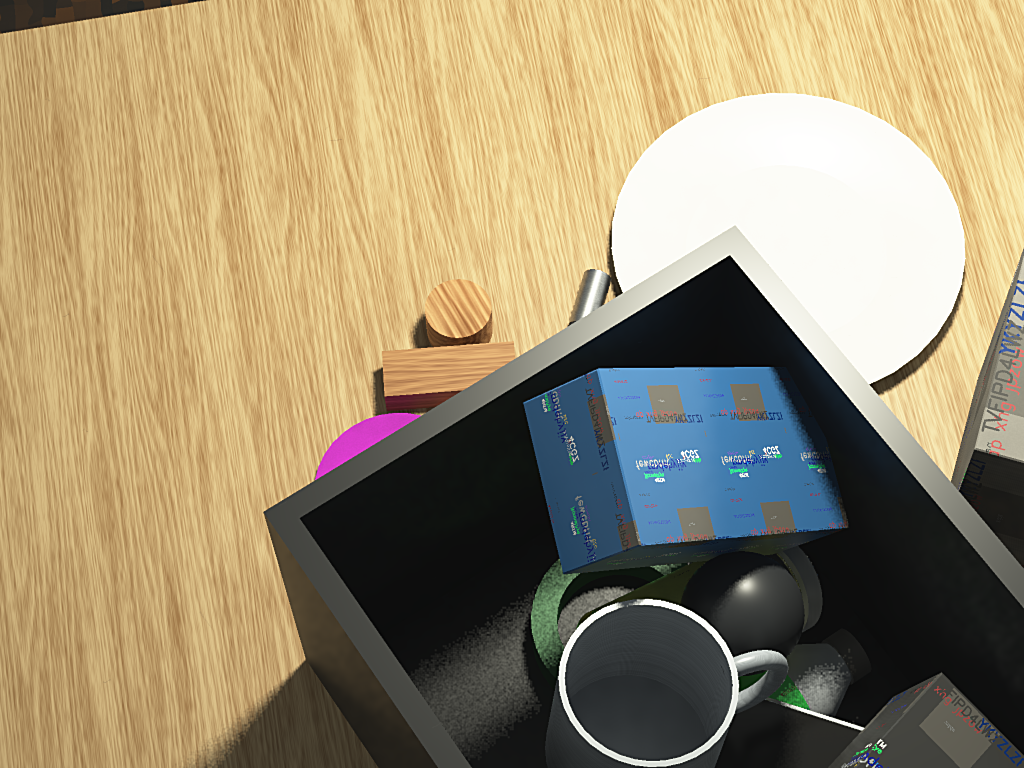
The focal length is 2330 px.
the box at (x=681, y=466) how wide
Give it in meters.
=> 0.10 m.
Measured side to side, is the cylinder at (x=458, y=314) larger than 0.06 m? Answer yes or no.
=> No.
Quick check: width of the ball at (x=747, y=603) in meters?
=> 0.06 m.
